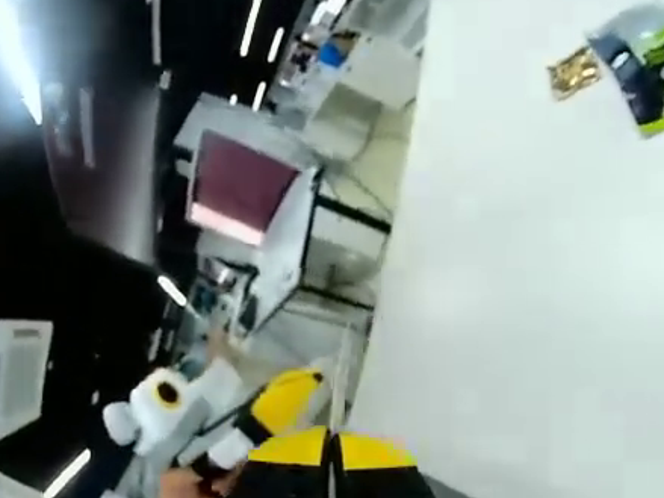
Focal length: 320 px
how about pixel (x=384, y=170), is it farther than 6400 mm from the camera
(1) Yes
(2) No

2

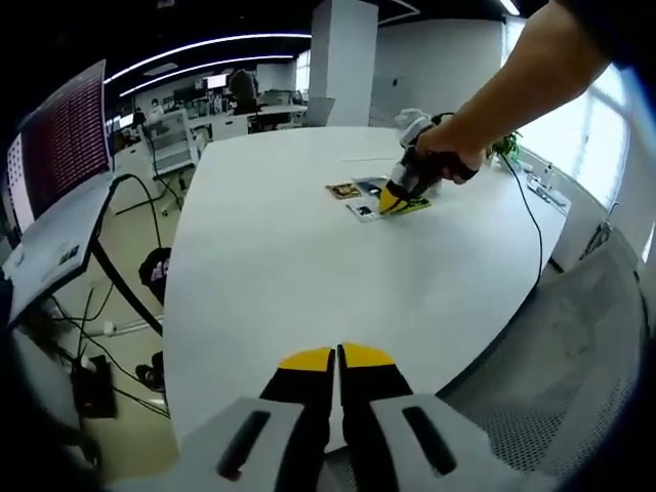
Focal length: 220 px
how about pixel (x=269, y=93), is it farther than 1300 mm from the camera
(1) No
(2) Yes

2

